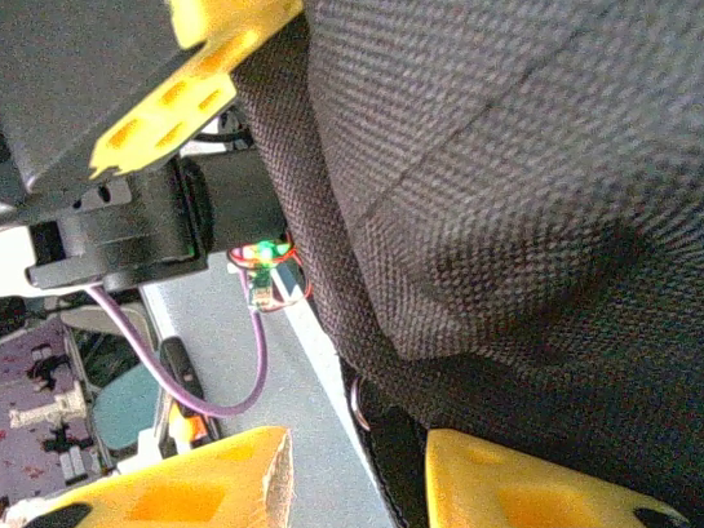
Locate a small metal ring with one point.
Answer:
(354, 398)

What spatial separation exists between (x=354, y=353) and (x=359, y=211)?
2.8 cm

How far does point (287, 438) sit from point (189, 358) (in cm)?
61.8

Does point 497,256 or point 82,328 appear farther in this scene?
point 82,328

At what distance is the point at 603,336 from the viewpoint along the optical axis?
6.5 cm

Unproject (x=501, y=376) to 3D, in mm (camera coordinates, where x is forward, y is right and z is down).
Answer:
(81, 24, 18)

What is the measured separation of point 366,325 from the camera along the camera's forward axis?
0.276 ft

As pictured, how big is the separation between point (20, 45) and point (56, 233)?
204mm

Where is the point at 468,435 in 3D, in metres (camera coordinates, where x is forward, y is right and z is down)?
(0.086, 0.020, 0.029)

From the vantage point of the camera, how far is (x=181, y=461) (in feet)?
0.246

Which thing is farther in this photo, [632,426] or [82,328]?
[82,328]

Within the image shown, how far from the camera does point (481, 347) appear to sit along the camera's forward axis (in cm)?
7.2

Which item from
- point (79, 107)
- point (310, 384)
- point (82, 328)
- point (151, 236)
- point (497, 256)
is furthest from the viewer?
point (82, 328)

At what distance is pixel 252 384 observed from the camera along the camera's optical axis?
1.613 feet

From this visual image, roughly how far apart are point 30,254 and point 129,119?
0.696 feet

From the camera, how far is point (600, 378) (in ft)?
0.239

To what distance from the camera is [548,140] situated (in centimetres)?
4.6

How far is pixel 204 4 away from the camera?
0.073 metres
